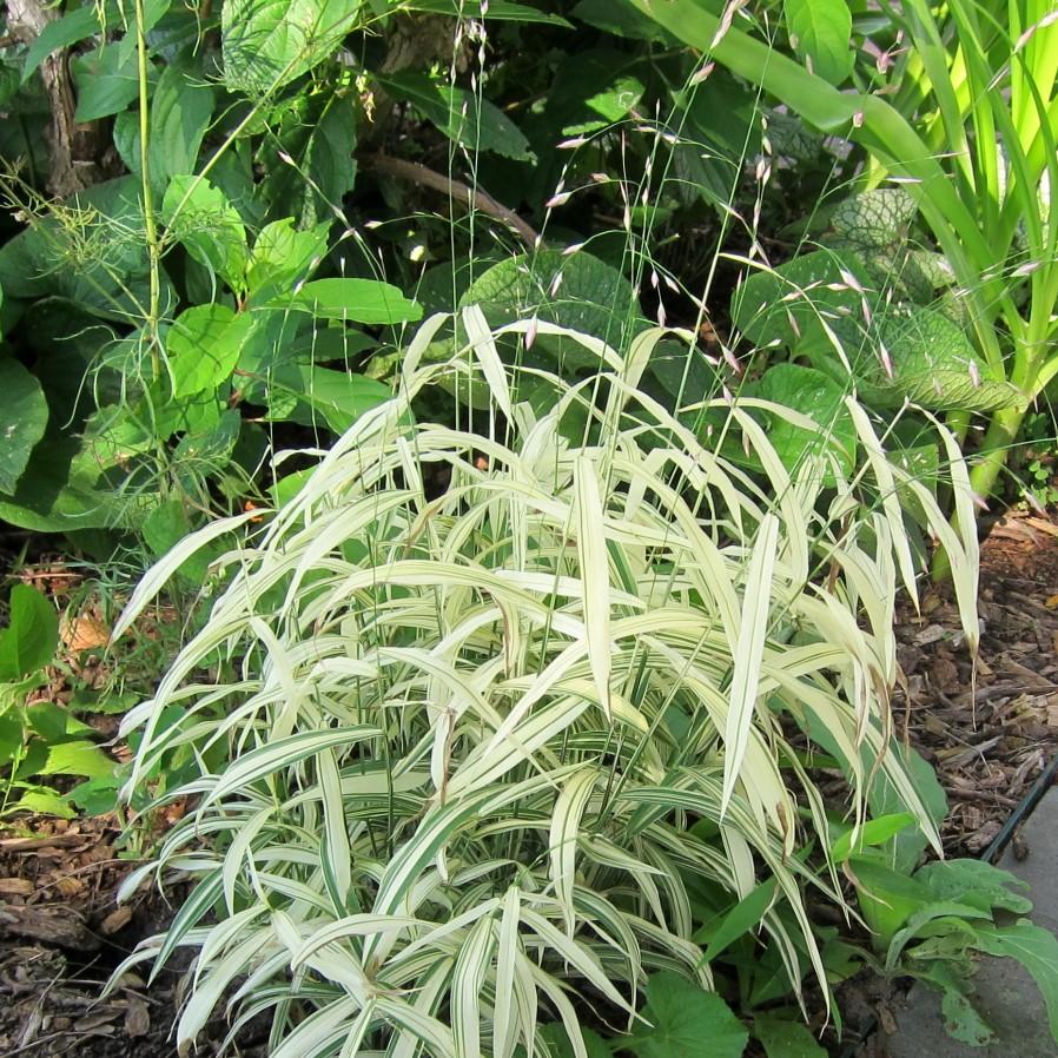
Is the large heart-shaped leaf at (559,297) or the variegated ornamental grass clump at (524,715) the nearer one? Looks like the variegated ornamental grass clump.
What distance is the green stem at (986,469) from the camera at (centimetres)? Looks like 125.8 cm.
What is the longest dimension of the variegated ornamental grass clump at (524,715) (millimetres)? I'd guess 502 mm.
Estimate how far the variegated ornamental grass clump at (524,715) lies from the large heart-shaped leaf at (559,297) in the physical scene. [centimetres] My estimate is 37.9 cm.
